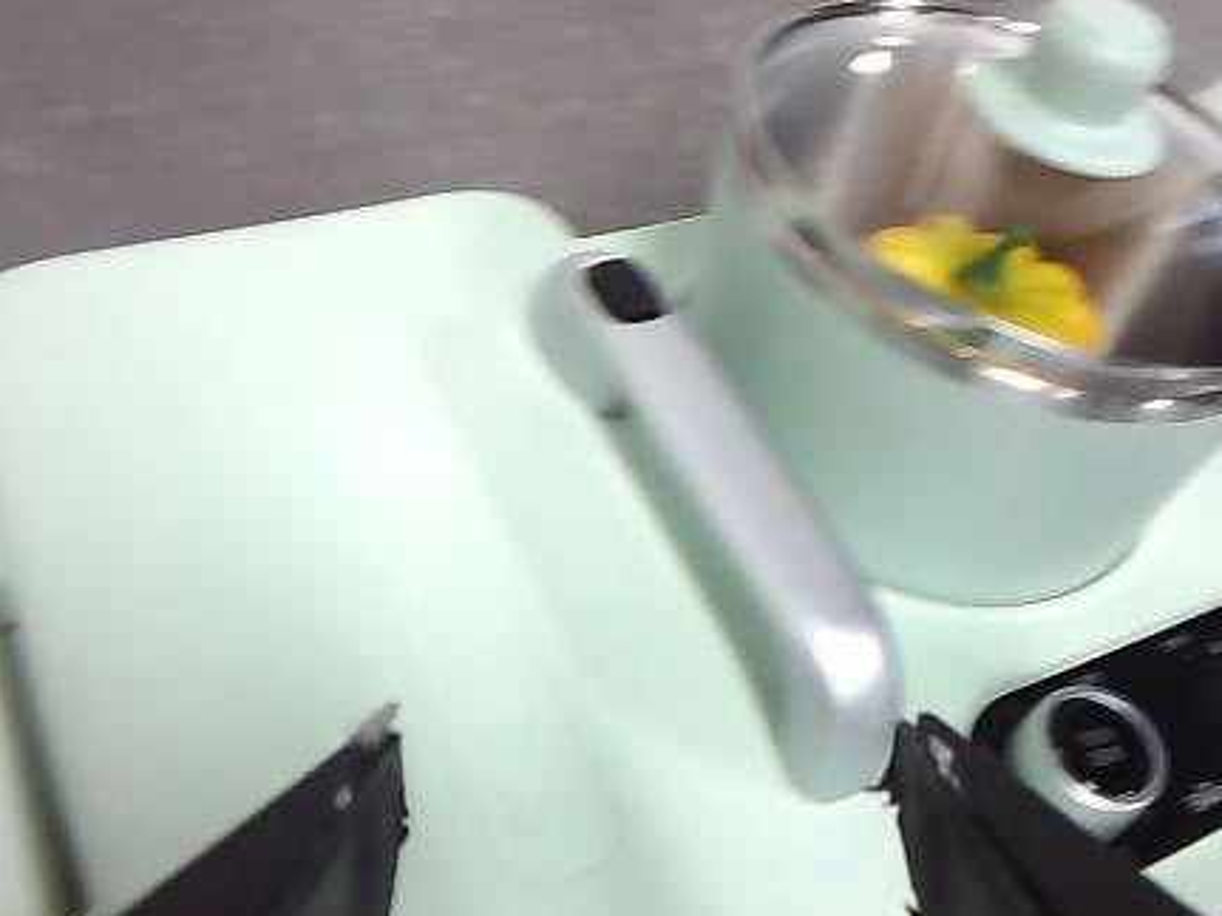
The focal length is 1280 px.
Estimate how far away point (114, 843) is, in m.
0.24
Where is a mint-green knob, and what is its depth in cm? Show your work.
Location: (1070, 103)
Edges: (971, 75), (1152, 87)
Apparent span = √((1152 - 971)² + (87 - 75)²) = 181 px
Real span ≈ 4.3 cm
Distance = focal length × real span / apparent span = 1280 × 4.3 / 181 = 30.4 cm
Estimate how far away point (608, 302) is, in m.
0.30
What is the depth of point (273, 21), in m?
0.55
